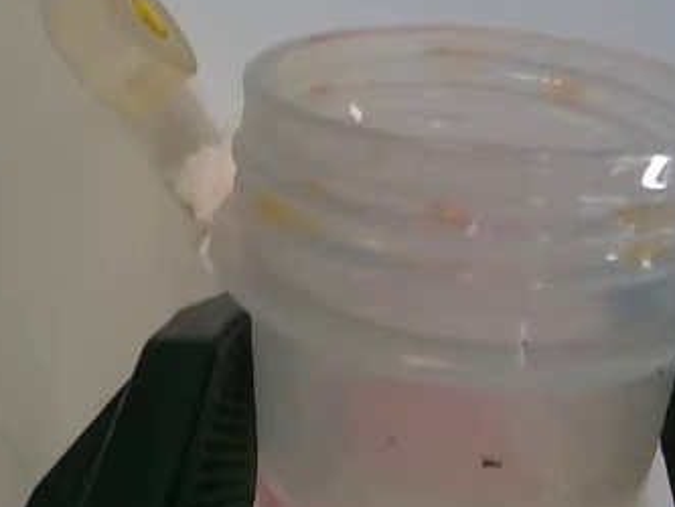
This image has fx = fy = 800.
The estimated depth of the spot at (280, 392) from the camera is 8.0 cm.
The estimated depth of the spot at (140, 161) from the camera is 51.5 cm.
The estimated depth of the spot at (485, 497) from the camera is 8.2 cm.
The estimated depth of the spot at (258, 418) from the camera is 8.4 cm.
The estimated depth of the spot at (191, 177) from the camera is 55.0 cm.
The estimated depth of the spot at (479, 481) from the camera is 8.0 cm.
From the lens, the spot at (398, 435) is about 7.7 cm away.
